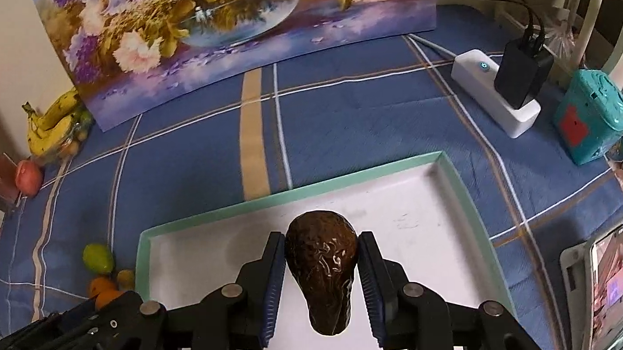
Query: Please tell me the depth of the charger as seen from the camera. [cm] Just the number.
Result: 22.3
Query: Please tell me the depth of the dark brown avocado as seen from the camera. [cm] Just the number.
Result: 10.1
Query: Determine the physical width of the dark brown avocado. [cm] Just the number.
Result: 2.6
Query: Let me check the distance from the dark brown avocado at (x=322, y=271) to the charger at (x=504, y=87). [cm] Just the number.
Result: 25.7
